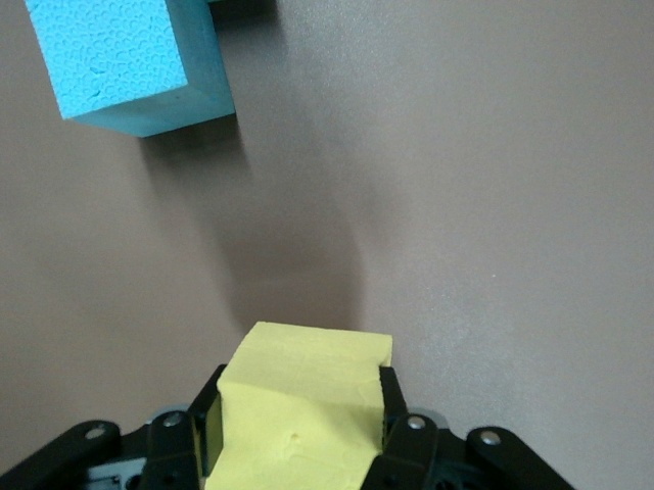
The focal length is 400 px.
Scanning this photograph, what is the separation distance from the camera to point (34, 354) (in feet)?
0.847

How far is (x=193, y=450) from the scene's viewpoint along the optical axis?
0.324 ft

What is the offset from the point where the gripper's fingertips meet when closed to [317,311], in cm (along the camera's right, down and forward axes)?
(0.3, -2.5, 7.0)

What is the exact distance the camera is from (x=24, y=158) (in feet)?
0.779

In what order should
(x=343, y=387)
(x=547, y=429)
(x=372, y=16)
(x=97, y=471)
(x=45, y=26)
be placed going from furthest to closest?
(x=547, y=429) → (x=372, y=16) → (x=45, y=26) → (x=343, y=387) → (x=97, y=471)

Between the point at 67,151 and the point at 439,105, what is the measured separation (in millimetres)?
217

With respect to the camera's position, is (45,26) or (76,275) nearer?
(45,26)

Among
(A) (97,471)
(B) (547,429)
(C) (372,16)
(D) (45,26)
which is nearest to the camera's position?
(A) (97,471)

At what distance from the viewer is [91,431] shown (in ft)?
0.354

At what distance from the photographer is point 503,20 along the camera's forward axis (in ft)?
0.657

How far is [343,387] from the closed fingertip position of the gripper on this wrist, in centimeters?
4.0

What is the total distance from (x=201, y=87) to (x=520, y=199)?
17.1 cm

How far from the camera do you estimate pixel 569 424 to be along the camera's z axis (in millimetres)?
230

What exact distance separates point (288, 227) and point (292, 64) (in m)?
0.089

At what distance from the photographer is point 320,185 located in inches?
8.77

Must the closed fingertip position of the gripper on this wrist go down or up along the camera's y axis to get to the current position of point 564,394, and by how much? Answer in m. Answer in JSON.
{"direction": "down", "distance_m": 0.022}

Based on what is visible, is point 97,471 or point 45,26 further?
point 45,26

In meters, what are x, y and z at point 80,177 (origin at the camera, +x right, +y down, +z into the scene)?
(-0.150, -0.043, 0.236)

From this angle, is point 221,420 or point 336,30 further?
point 336,30

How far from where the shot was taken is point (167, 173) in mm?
230

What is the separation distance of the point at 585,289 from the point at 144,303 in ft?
0.846

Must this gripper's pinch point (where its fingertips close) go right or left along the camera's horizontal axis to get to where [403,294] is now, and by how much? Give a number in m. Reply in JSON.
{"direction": "right", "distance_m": 0.052}

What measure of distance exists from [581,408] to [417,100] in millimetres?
200

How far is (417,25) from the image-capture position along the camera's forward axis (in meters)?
0.205

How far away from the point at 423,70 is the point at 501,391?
0.612 feet

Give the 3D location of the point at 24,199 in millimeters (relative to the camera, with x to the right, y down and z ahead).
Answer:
(-189, -31, 242)

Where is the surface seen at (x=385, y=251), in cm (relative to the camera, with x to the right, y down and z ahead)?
(3.1, 0.1, 22.5)
